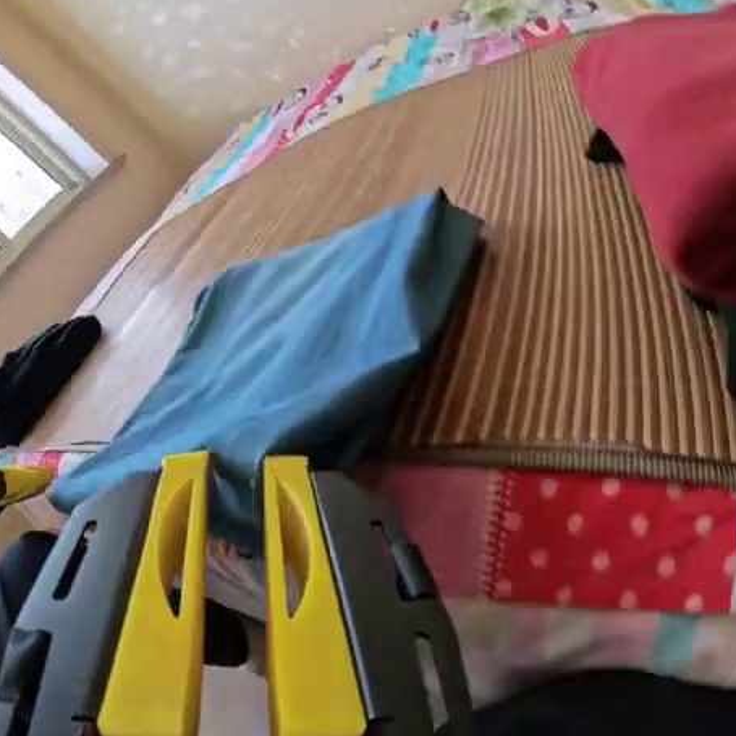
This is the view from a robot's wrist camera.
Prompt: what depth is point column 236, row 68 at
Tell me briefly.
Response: Estimated at 165 centimeters.

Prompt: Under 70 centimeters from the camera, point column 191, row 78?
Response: No.

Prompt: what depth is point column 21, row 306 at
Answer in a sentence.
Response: Its depth is about 139 centimeters.

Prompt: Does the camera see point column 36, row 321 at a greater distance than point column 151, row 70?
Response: No.

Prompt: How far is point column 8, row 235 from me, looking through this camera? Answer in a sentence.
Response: It's roughly 154 centimeters from the lens.

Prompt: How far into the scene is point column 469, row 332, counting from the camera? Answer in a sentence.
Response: It's roughly 32 centimeters from the lens.

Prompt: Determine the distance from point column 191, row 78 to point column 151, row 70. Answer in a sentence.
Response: I'd say 20 centimeters.

